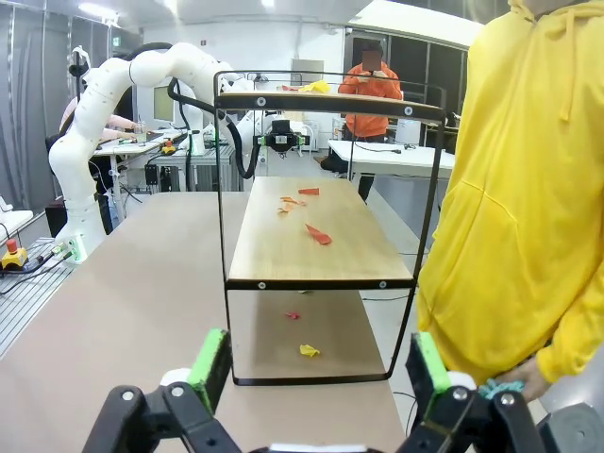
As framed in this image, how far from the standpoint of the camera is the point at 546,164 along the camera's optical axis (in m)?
0.397

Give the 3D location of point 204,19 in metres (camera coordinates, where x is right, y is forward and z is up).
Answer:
(-1.256, 3.683, 2.797)

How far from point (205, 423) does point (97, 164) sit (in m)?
3.009

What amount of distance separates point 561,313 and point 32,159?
486.6 cm

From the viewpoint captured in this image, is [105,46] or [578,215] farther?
[105,46]

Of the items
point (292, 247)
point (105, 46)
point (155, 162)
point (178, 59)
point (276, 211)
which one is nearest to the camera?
point (292, 247)

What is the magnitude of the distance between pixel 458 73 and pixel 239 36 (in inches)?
112.88

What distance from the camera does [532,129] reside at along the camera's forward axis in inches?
16.18

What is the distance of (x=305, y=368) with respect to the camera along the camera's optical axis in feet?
1.439

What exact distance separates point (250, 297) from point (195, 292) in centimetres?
10.3

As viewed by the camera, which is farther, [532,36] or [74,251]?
[74,251]

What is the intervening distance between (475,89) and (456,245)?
0.991ft

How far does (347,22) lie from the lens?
3.660 metres

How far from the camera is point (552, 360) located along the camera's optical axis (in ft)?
1.314

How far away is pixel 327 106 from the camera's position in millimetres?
275

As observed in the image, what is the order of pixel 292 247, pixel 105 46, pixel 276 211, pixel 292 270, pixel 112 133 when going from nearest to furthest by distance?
pixel 292 270, pixel 292 247, pixel 276 211, pixel 112 133, pixel 105 46

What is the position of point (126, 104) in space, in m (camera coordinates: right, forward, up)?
(-2.100, 3.530, 1.574)

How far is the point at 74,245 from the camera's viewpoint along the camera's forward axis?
2.865 feet

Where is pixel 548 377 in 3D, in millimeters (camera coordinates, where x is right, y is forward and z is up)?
(390, 401, -224)

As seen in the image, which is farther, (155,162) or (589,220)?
(155,162)

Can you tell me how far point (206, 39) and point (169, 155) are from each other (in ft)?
8.281

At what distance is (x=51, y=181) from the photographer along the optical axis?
3651mm

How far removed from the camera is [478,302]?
0.527m
